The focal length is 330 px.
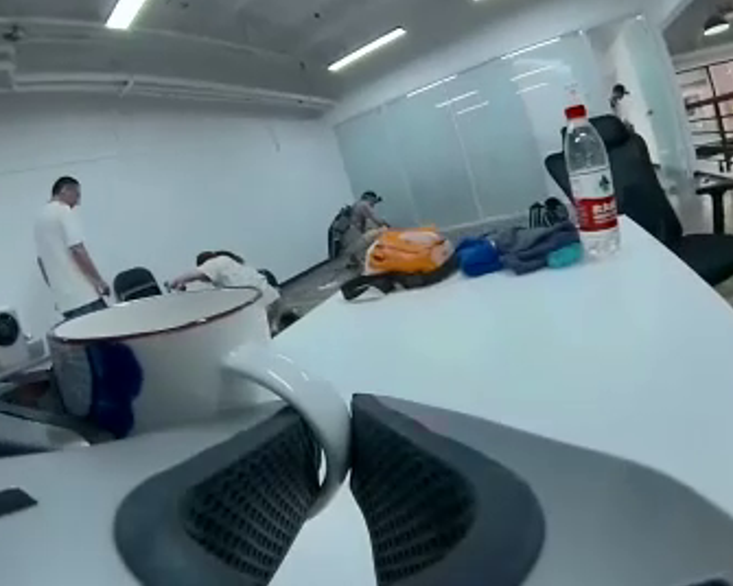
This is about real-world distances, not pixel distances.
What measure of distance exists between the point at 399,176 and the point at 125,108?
407.3cm

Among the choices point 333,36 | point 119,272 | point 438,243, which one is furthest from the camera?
point 333,36

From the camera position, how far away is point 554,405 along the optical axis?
0.25 m

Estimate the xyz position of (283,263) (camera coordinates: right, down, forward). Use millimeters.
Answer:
(-1172, -401, 4551)

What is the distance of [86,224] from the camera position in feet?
8.25

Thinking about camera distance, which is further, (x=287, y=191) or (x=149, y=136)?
(x=287, y=191)

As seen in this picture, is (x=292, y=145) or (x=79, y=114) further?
(x=292, y=145)

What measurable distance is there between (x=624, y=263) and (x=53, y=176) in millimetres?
3911

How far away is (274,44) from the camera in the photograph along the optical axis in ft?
12.55

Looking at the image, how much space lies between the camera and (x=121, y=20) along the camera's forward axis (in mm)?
1555

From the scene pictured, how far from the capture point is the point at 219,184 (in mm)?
3773

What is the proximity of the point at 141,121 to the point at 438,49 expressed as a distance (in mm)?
4274

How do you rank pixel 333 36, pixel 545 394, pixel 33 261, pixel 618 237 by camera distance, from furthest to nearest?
pixel 333 36, pixel 33 261, pixel 618 237, pixel 545 394

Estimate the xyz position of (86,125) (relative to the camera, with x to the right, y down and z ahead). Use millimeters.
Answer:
(-2892, -1625, 2420)

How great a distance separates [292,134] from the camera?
4.82 m

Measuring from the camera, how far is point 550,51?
11.361 feet

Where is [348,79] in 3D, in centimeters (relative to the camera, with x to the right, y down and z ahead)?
(-25.3, -364.2, 491.1)

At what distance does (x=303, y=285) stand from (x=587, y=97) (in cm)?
463.6

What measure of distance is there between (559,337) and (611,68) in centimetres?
513.4

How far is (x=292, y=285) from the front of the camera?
4571mm

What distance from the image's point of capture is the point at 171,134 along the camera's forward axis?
3.24m

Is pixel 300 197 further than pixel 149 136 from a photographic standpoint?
Yes

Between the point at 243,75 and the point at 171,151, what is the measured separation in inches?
59.24
